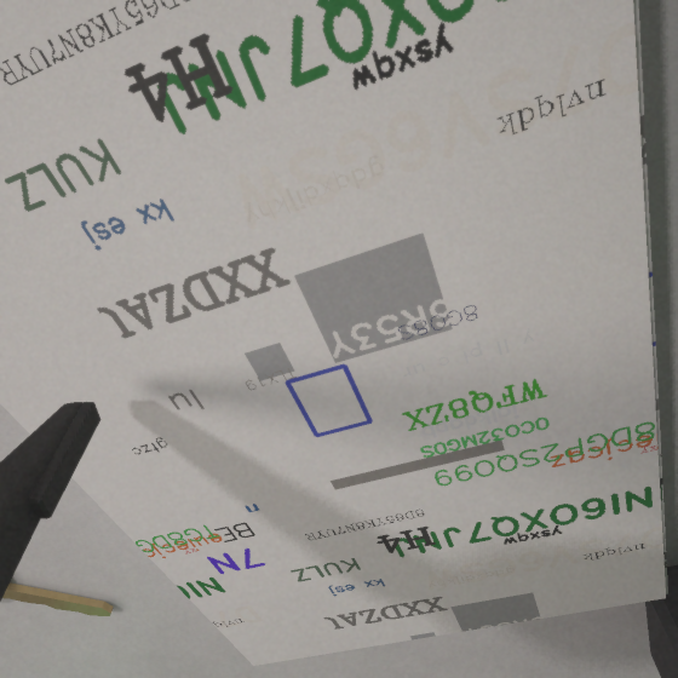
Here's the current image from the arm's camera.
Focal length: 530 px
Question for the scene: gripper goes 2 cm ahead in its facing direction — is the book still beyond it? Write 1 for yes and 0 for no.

0

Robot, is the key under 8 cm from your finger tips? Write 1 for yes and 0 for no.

0

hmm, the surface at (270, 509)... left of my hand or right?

left

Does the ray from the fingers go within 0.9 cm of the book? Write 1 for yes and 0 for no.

0

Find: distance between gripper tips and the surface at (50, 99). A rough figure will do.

7 cm

